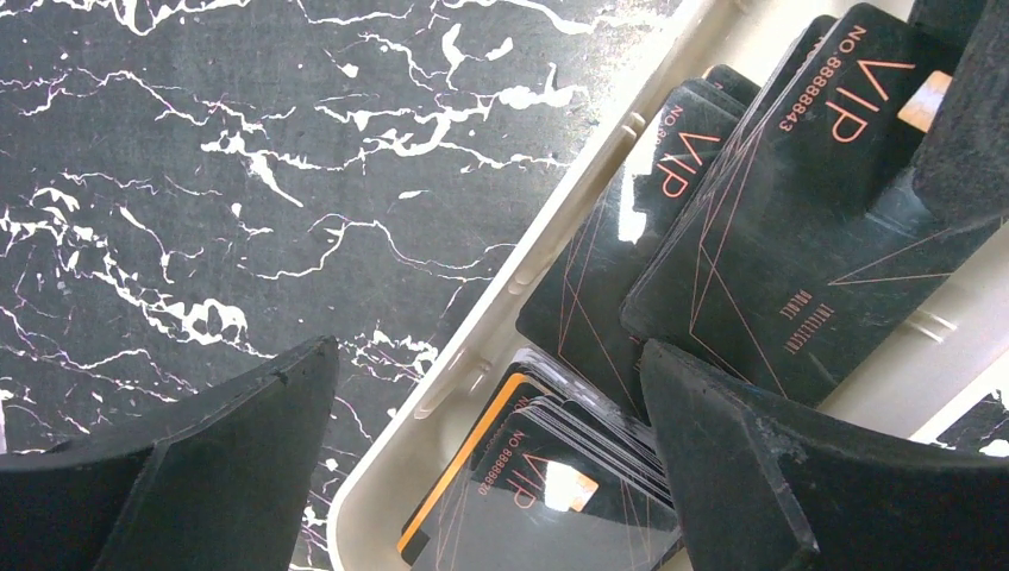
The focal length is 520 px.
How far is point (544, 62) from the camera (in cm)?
19.7
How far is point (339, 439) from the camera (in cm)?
25.6
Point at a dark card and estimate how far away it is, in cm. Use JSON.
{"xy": [569, 321], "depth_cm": 15.5}
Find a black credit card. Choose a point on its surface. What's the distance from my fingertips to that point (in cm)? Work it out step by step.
Where the fingertips would meet: at (486, 351), depth ≈ 14.9 cm
Black credit card: at (789, 274), depth ≈ 12.9 cm
Forward = object depth - fingertip depth = 12.9 - 14.9 = -2.0 cm
Right of the fingertips ≈ 7.7 cm
Down from the fingertips ≈ -2.2 cm
Distance = √(forward² + right² + down²) = √((-2.0)² + 7.7² + (-2.2)²) = 8.3 cm
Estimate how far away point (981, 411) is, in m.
0.17
